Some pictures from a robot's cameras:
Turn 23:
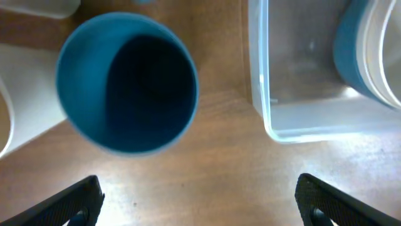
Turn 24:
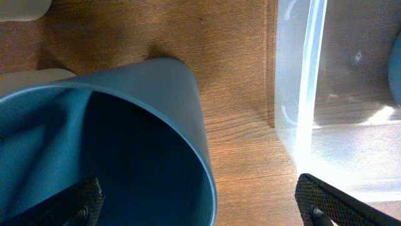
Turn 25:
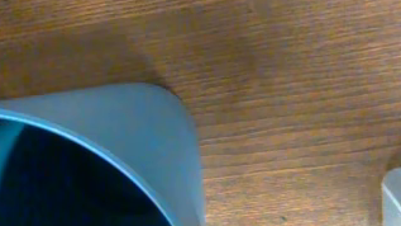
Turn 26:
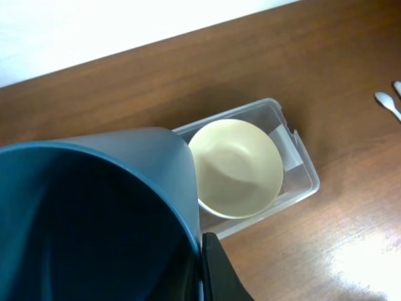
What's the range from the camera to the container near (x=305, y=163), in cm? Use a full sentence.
The picture puts the container near (x=305, y=163) at a depth of 47.9 cm.
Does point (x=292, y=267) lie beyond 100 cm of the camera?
no
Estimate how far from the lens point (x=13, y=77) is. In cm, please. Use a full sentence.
Point (x=13, y=77) has a depth from the camera of 52.9 cm.
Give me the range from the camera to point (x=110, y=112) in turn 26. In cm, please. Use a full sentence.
The z-distance from the camera to point (x=110, y=112) in turn 26 is 55.0 cm.
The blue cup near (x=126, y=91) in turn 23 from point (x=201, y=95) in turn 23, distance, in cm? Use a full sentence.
The segment joining the blue cup near (x=126, y=91) in turn 23 and point (x=201, y=95) in turn 23 has a length of 11.0 cm.
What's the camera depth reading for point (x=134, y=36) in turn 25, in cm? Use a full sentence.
Along the camera's viewing axis, point (x=134, y=36) in turn 25 is 24.4 cm out.
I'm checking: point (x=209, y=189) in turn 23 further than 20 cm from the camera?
yes
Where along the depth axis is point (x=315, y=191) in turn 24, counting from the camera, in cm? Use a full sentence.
From where the picture was taken, point (x=315, y=191) in turn 24 is about 8.1 cm away.
